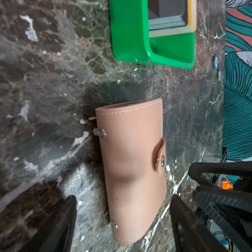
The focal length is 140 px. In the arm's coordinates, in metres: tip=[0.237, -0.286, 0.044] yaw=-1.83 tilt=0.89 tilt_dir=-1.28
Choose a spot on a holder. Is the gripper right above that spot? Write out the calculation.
Holder: at (133, 170)
Where the gripper would land: (92, 186)
Offset right in the image ≈ 0.017 m
Offset up in the image ≈ 0.016 m
Image right, in the arm's axes = (cos(yaw), sin(yaw)) = (cos(-1.83), sin(-1.83)) = (-0.256, -0.967)
Image up, in the arm's axes = (-sin(yaw), cos(yaw)) = (0.967, -0.256)
Move = offset right × image right + offset up × image up = 0.017 × (-0.256, -0.967) + 0.016 × (0.967, -0.256) = (0.011, -0.021) m
New position = tip + move = (0.237, -0.286) + (0.011, -0.021) = (0.248, -0.307) m
Length of the move = √(0.011² + (-0.021)²) = 0.024 m
Lined up (within 0.02 m)? 0.024 ≥ 0.02, so no
